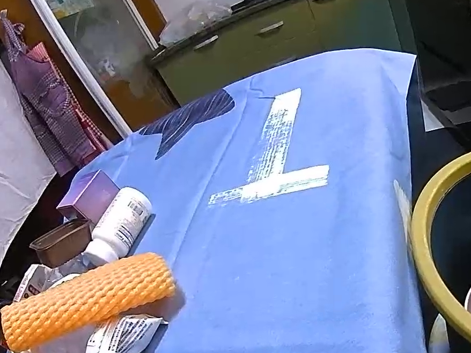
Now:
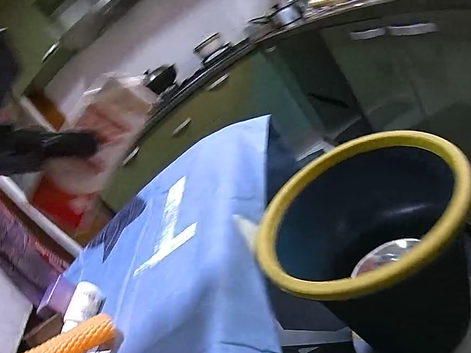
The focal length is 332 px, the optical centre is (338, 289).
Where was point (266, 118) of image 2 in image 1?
[409, 58]
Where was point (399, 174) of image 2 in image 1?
out of view
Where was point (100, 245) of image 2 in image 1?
[157, 135]
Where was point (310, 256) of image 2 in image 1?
[446, 256]
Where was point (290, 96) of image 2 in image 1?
[395, 36]
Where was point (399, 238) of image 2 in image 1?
out of view
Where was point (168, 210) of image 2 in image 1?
[272, 124]
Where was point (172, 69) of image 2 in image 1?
out of view
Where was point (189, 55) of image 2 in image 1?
out of view
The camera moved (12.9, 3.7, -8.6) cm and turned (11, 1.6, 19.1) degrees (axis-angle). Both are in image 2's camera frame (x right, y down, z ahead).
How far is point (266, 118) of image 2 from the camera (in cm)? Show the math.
In image 1: (409, 58)
Lens distortion: too large to triangulate
Depth by eye ≈ 55.6 cm
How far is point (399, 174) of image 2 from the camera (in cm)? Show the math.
In image 1: out of view, so can't triangulate
Depth by eye ≈ 40.2 cm
